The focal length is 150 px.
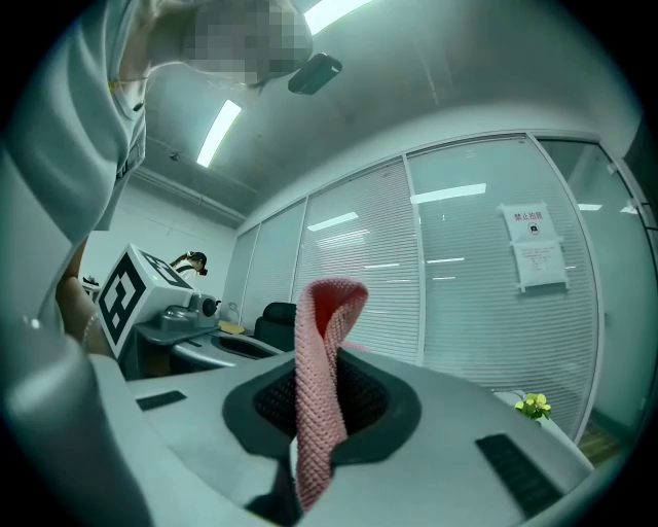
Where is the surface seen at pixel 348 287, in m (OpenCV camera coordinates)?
(0.012, 0.012, 0.096)

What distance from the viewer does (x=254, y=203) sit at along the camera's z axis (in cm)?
268.0

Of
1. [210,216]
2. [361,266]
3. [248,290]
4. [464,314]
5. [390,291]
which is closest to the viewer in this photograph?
[464,314]

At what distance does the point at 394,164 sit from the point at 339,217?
2.112ft

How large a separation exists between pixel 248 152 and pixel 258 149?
0.185 meters

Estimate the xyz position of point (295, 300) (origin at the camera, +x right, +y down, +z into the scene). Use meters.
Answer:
(-0.293, 0.276, 1.335)

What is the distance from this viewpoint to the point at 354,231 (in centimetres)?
114.8

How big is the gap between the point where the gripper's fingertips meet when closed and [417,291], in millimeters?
839

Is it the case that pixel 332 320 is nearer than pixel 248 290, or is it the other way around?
pixel 332 320

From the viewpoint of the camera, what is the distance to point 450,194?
767mm

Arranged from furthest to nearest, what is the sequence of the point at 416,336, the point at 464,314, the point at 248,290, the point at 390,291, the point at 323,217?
the point at 248,290, the point at 323,217, the point at 390,291, the point at 416,336, the point at 464,314

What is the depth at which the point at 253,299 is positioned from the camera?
71.75 inches

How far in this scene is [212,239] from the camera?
101.85 inches

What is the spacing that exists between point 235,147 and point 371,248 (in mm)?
2577

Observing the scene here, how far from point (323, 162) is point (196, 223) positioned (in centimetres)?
261.4

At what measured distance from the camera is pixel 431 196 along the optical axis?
0.846m

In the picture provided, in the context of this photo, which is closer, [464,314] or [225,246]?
[464,314]

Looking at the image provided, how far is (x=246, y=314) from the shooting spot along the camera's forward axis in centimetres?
185.8

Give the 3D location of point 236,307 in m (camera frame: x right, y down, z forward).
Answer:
(-1.364, 0.571, 2.079)

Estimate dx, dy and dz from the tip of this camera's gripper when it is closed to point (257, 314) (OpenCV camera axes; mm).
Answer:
(-824, 480, 1575)

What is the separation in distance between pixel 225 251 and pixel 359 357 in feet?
11.092

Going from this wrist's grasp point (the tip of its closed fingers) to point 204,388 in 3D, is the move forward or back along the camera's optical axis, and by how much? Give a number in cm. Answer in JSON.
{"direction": "back", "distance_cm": 6.4}

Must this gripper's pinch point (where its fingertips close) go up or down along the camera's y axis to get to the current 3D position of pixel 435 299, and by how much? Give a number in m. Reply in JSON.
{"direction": "down", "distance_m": 0.106}

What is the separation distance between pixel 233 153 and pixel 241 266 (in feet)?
6.032

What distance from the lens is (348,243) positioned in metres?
1.152

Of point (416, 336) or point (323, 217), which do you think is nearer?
point (416, 336)

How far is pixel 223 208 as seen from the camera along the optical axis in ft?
7.763
